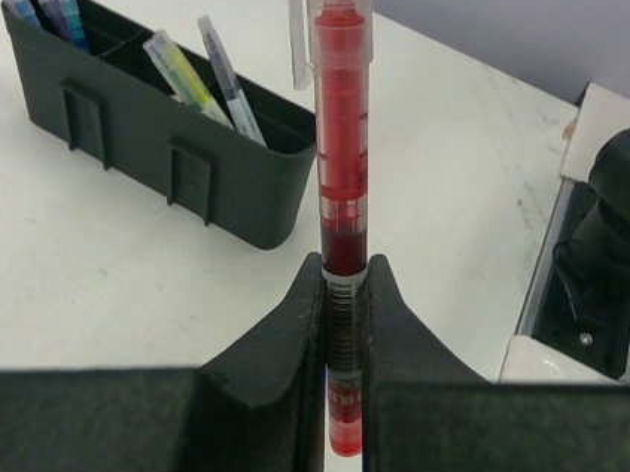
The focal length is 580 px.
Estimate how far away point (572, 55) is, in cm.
68.8
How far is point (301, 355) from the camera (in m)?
0.087
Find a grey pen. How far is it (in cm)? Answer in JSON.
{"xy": [230, 78], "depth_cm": 38.8}
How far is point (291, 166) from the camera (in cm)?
36.6
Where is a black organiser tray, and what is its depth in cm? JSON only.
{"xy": [250, 189], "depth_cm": 38.9}
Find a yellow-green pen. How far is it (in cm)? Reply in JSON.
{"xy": [182, 70], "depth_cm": 35.9}
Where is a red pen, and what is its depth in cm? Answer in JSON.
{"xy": [343, 182], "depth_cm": 10.9}
